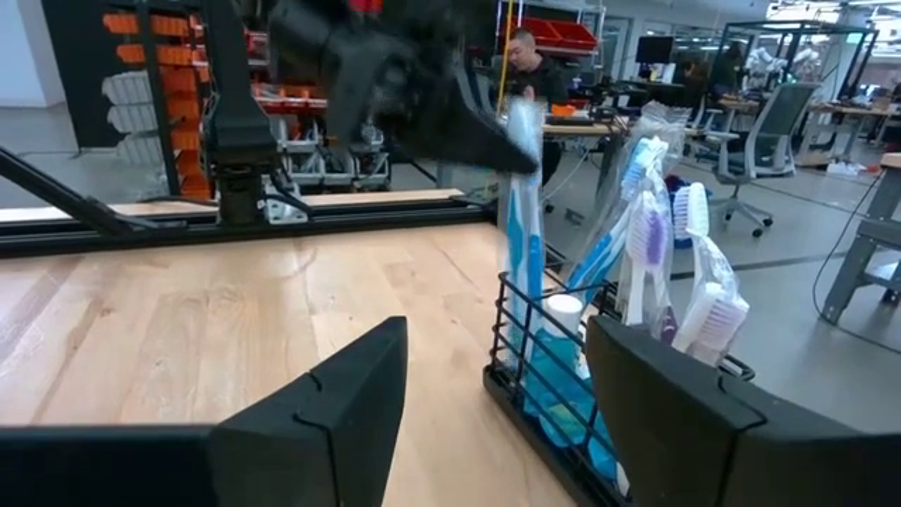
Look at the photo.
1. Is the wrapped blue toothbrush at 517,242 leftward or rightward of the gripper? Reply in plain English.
Hmm, right.
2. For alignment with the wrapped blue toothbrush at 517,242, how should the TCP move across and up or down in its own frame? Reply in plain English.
It's 0.034 meters right and 0.047 meters down in the gripper's frame.
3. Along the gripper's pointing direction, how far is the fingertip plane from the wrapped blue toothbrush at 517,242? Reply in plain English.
Approximately 0.204 meters.
